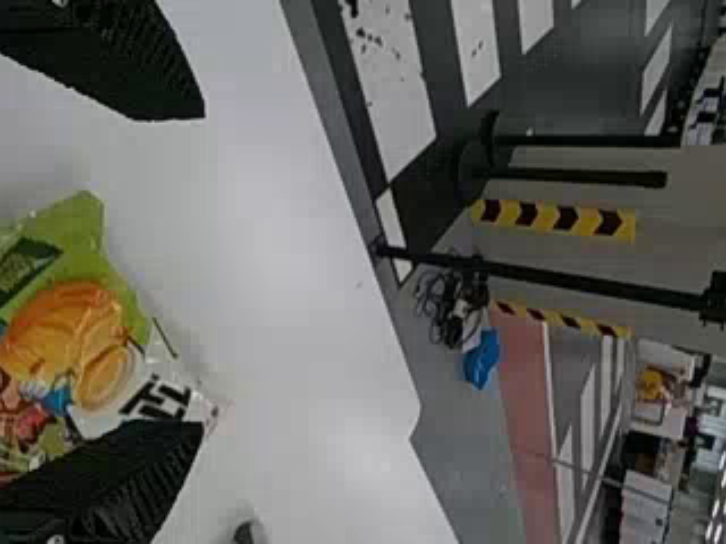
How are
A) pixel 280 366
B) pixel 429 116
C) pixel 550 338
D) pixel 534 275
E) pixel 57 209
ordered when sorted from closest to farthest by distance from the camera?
pixel 57 209 → pixel 280 366 → pixel 534 275 → pixel 429 116 → pixel 550 338

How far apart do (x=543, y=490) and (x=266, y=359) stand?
17.353 ft

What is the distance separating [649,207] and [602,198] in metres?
0.216

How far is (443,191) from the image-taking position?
229.7cm

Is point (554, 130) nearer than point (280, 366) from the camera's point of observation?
No

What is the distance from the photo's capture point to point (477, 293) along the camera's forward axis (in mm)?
2666

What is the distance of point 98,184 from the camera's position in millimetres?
367

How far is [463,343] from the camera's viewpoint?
2.644m

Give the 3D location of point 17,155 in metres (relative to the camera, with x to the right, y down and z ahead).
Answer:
(-0.221, -0.075, 0.325)

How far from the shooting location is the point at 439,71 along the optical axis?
6.888ft

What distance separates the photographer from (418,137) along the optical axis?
205.7cm

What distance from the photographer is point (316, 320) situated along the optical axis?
578 millimetres

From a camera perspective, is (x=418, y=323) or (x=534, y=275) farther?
(x=418, y=323)

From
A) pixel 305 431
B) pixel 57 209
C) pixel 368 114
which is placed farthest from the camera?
pixel 368 114

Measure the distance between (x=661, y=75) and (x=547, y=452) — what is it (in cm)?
561.7

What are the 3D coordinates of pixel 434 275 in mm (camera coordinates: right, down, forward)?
(348, 17, 2358)

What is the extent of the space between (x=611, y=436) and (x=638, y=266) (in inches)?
298.77

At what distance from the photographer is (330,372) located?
2.017 feet

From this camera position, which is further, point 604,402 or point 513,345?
point 604,402

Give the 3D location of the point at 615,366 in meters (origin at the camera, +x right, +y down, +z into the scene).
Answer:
(4.028, 1.502, 7.585)

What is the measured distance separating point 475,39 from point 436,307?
129.8cm

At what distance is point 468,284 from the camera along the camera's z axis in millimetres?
2601

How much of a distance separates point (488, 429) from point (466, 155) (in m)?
1.985
